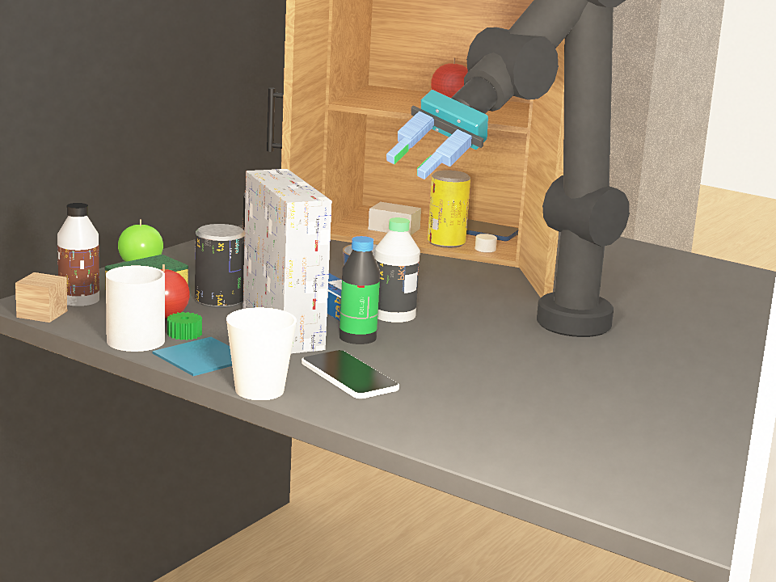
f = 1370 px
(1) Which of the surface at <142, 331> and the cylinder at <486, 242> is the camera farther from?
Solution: the cylinder at <486, 242>
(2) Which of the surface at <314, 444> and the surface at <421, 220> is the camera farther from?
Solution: the surface at <421, 220>
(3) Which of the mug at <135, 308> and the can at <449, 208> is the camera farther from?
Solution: the can
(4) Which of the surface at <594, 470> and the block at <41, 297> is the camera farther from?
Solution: the block at <41, 297>
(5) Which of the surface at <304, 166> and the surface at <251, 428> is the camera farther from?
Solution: the surface at <251, 428>
